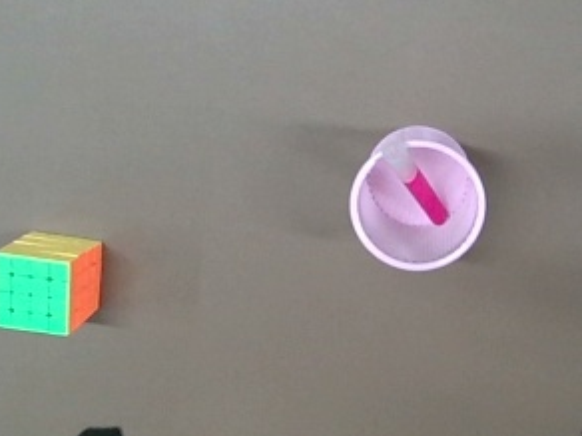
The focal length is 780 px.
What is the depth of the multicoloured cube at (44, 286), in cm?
62.4
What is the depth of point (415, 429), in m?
0.656
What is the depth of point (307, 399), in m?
0.654
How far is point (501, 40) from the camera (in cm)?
58.8
